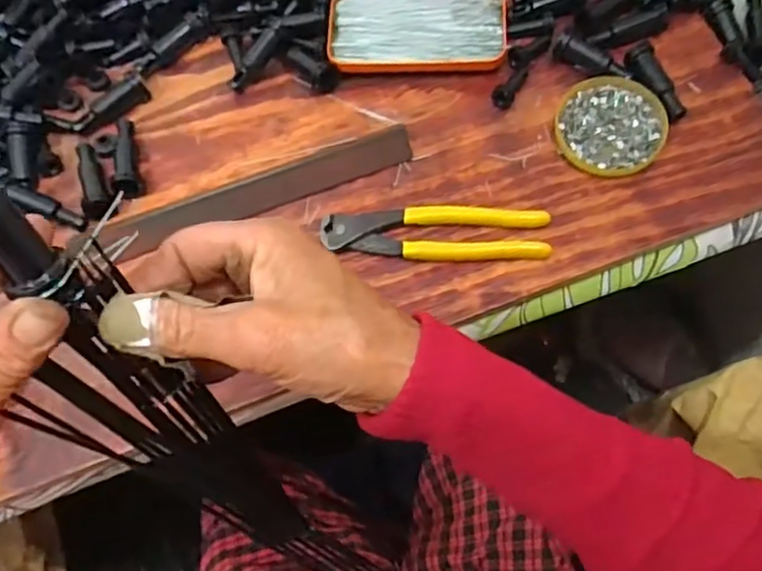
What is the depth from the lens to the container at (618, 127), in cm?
51.3
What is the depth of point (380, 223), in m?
0.48
